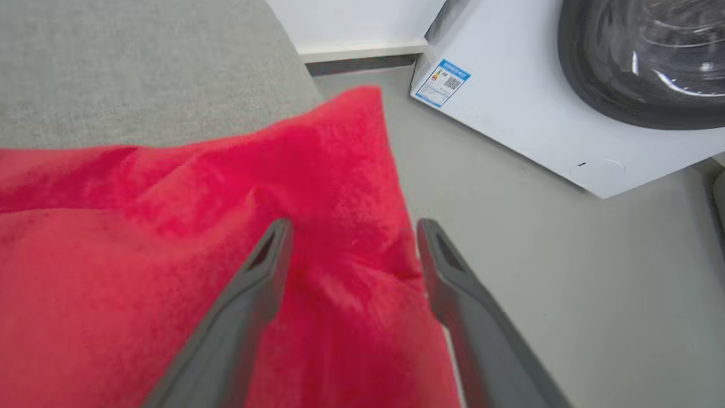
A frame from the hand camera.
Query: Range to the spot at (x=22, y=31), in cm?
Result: I'd estimate 15.6 cm.
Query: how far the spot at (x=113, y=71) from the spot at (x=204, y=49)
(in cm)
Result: My estimate is 5.8 cm.
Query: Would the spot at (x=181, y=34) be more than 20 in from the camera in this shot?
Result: No
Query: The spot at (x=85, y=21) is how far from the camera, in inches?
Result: About 6.9 in.
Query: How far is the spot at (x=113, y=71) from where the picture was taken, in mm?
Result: Looks like 167 mm.
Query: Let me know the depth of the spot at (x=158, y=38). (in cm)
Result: Approximately 19.2 cm.
